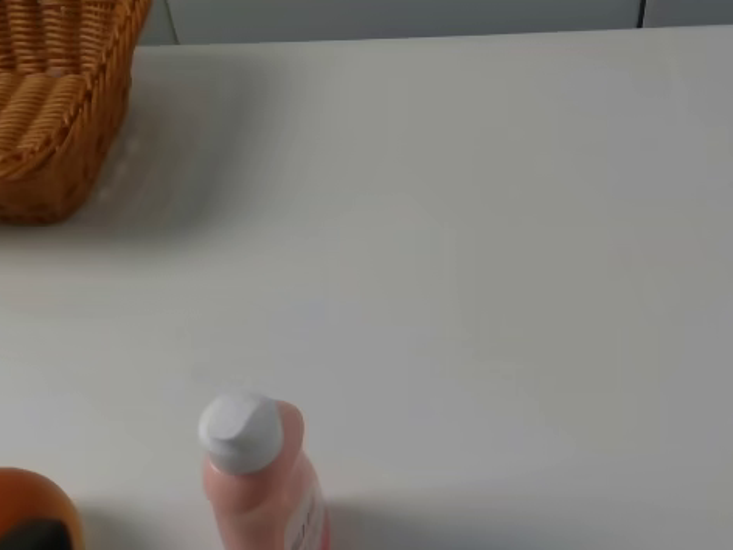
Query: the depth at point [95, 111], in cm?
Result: 53.7 centimeters
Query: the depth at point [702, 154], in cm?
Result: 54.9 centimeters
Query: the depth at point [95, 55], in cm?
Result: 61.8 centimeters
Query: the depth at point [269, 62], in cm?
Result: 65.1 centimeters
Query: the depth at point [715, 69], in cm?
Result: 60.3 centimeters
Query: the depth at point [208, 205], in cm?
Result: 55.4 centimeters
